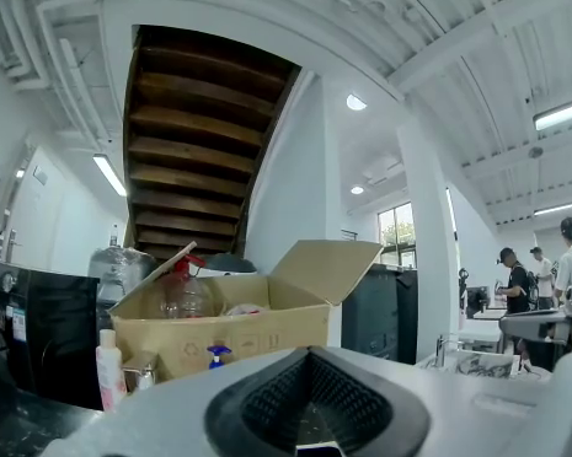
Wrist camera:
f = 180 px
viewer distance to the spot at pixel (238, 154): 1.75m.
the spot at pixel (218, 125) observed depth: 1.50m.
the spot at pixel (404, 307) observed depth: 1.20m.
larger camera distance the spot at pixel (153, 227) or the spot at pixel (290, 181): The spot at pixel (153, 227).
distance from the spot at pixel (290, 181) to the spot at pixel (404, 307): 1.30m.
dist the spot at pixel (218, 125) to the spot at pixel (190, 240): 1.34m.
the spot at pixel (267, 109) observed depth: 1.47m.
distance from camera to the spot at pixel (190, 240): 2.16m.
